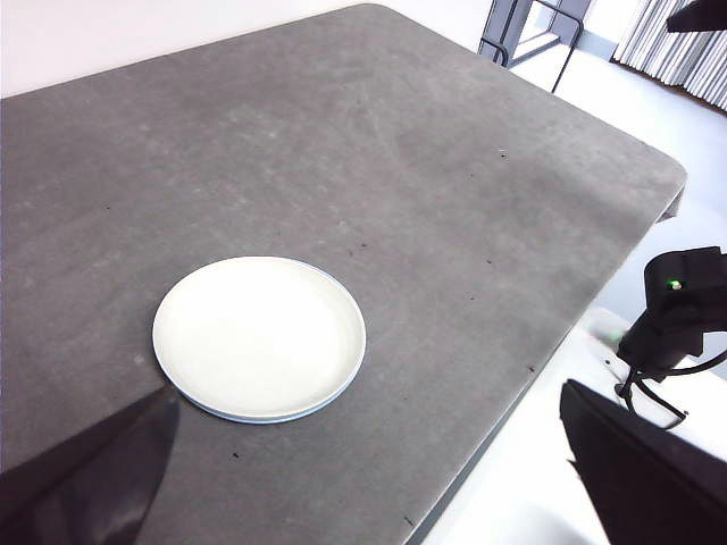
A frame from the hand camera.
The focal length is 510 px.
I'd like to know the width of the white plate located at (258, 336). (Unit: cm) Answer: 21
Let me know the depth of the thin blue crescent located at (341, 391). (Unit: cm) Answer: 51
